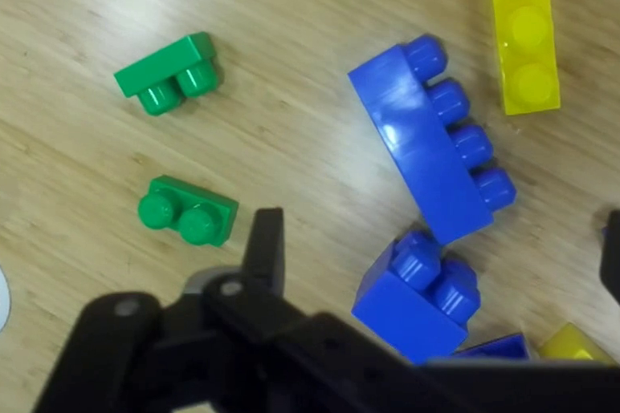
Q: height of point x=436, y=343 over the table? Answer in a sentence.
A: Measured up from the table, point x=436, y=343 is at 63 mm.
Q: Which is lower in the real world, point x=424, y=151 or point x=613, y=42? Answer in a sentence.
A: Of point x=424, y=151 and point x=613, y=42, point x=613, y=42 is lower.
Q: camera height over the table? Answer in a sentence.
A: The lens's height over the table is 400 mm.
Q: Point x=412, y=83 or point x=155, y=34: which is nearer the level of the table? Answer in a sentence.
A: Of point x=412, y=83 and point x=155, y=34, point x=155, y=34 is lower.
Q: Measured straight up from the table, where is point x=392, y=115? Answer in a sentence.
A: Measured up from the table, point x=392, y=115 is at 30 mm.
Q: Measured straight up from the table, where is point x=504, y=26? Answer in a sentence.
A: Measured up from the table, point x=504, y=26 is at 38 mm.
